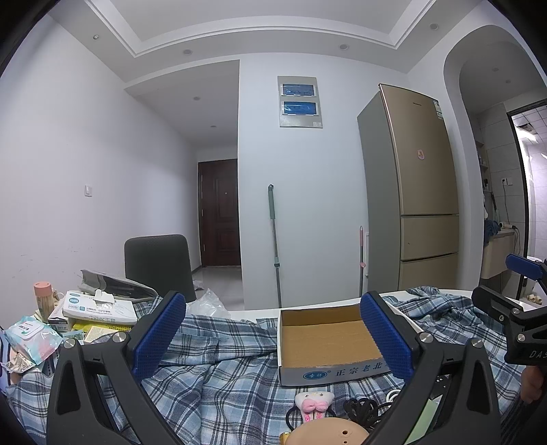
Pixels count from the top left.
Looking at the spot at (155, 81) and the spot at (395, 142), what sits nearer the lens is the spot at (395, 142).
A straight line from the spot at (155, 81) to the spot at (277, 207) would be 185 centimeters long.
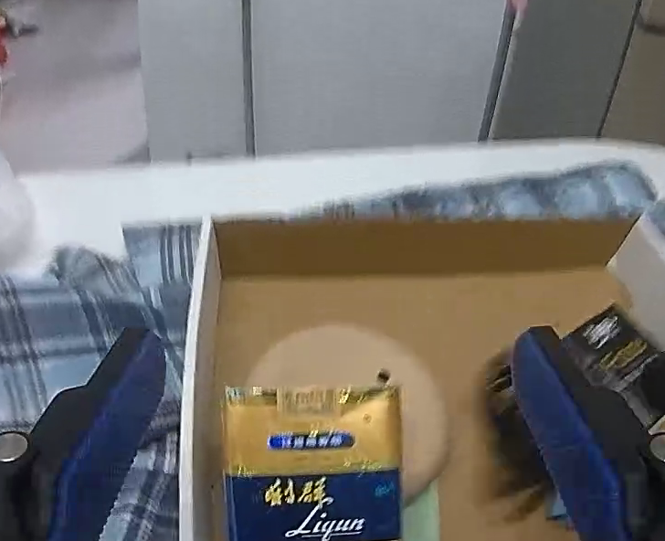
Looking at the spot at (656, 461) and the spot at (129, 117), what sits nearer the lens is the spot at (656, 461).
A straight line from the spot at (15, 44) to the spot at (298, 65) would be 181 centimeters long.
